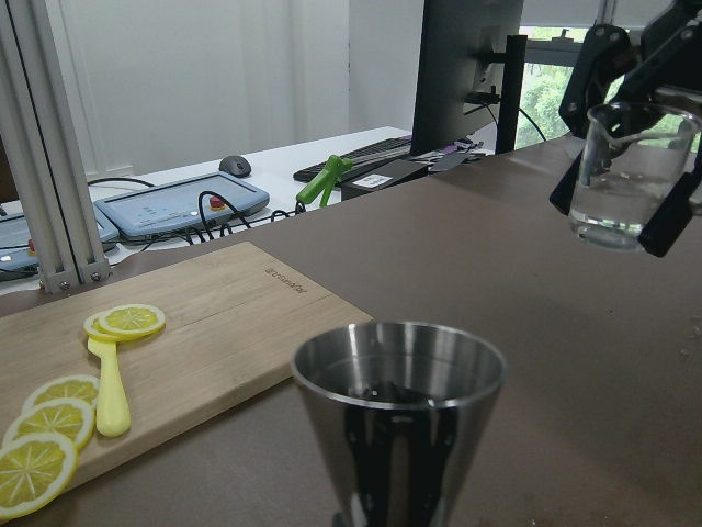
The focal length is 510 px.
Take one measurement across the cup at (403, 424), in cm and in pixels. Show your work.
Actual size ≈ 3.8 cm
Edges: (312, 424), (484, 424)
Size in pixels = 484 − 312 = 172 px
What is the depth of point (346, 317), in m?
0.495
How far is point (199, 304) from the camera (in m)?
0.514
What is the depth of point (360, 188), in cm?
101.0
